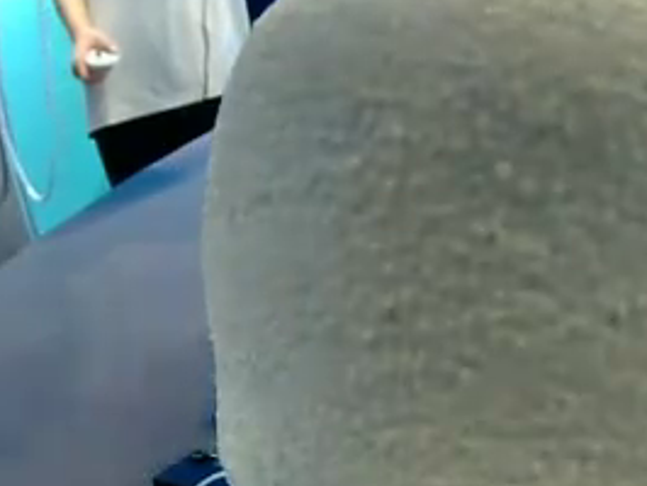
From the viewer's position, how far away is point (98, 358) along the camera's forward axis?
0.737 feet

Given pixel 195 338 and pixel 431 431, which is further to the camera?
pixel 195 338

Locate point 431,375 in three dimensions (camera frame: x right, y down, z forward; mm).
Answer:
(9, 11, 42)

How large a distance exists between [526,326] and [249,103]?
0.036m

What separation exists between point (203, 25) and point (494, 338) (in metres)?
1.050

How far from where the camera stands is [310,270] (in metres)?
0.048

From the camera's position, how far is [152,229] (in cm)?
36.3

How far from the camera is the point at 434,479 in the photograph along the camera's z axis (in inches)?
1.62

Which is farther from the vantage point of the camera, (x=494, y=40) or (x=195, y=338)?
(x=195, y=338)

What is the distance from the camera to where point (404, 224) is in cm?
4.3

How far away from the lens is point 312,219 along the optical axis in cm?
4.7

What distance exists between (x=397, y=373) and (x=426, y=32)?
3.0 cm

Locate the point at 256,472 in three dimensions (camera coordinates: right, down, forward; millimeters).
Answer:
(-9, 25, 53)

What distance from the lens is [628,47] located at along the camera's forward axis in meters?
0.035

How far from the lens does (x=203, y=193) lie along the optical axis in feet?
1.386

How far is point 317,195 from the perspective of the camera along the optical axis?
0.155 feet

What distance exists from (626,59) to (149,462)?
0.583ft

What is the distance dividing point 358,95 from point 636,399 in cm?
3.6

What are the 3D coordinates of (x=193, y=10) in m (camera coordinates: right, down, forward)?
(-0.297, -0.444, 0.941)
